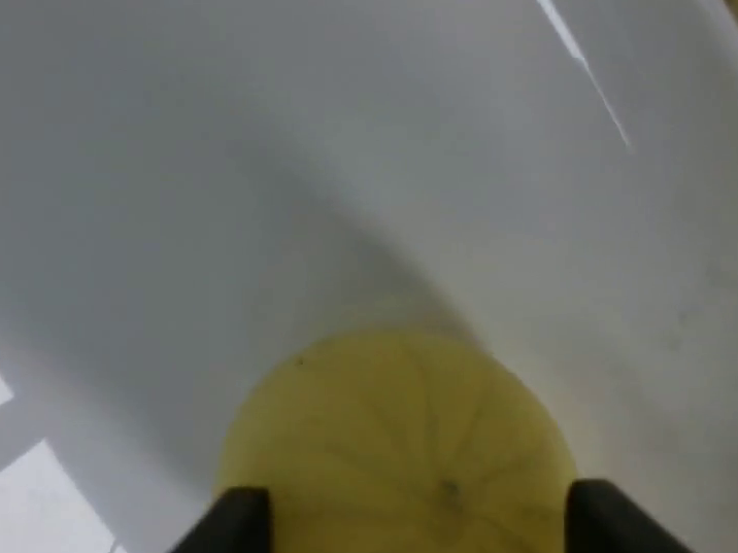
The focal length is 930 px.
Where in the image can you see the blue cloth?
This image doesn't seem to have a blue cloth in it.
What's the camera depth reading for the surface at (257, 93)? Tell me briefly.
Roughly 154 millimetres from the viewpoint.
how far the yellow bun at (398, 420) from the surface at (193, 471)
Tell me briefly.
roughly 59 millimetres
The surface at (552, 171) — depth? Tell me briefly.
I'd say 149 millimetres.
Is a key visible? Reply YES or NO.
NO
